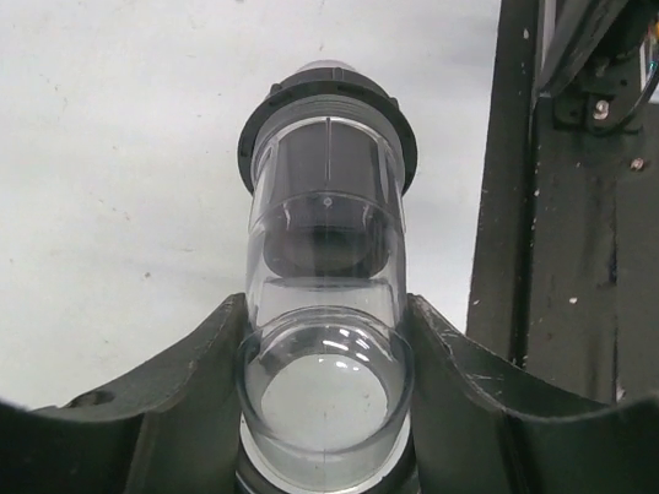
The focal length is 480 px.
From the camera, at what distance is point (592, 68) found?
0.407 m

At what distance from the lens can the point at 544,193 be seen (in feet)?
1.232

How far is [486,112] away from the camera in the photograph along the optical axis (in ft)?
1.377

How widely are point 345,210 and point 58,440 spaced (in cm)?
11.2

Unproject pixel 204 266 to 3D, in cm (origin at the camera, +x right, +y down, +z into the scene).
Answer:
(-9.9, 1.6, 38.2)

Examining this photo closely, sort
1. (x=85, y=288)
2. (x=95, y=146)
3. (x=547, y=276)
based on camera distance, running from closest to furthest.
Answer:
(x=547, y=276) < (x=85, y=288) < (x=95, y=146)

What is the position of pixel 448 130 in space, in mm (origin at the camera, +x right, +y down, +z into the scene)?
(103, -101, 415)

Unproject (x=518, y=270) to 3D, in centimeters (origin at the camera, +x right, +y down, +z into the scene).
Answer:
(14.1, 1.7, 35.4)

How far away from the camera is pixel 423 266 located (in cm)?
36.2

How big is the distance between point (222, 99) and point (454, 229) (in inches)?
9.89

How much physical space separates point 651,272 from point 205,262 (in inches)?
13.09

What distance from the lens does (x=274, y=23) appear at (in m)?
0.498

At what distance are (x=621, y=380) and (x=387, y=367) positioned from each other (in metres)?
0.283

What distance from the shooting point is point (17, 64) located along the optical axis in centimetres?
51.8

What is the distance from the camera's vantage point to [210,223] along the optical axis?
0.399 metres

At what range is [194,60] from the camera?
48.7 cm

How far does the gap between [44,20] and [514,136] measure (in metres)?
0.525

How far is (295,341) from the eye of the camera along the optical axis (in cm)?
11.3

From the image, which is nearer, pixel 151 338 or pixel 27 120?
pixel 151 338

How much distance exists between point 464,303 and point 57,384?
1.001 ft

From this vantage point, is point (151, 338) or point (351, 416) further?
point (151, 338)

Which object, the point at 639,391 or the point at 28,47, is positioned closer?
the point at 639,391

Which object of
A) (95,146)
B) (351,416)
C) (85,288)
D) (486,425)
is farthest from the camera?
(95,146)
